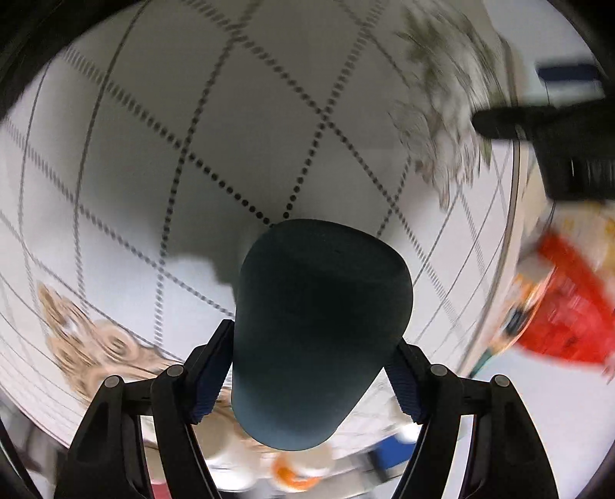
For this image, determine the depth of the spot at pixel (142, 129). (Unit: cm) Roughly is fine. approximately 7 centimeters
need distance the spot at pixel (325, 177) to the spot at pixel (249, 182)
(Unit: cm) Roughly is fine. approximately 4 centimeters
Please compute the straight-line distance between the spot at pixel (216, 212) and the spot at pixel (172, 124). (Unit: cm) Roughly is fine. approximately 5 centimeters
